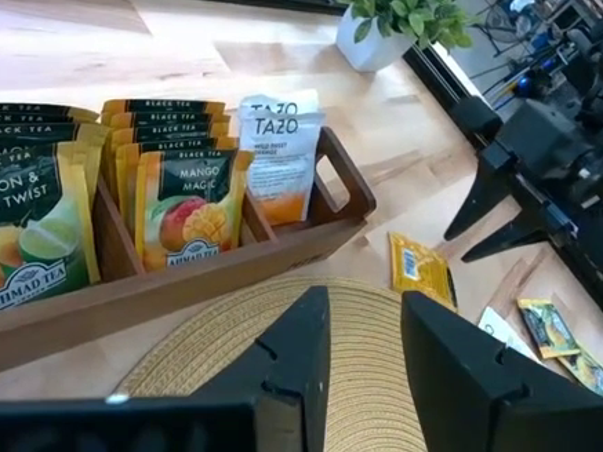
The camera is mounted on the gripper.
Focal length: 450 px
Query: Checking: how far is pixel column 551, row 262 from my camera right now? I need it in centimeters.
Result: About 55.4 cm.
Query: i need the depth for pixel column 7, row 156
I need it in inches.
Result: About 6.6 in.
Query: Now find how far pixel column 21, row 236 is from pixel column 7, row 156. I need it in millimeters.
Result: About 33 mm.
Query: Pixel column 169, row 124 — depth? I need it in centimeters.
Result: About 22.7 cm.
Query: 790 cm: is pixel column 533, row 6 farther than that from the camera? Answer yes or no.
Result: No.
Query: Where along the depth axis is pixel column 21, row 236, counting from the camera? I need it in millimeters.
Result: About 182 mm.
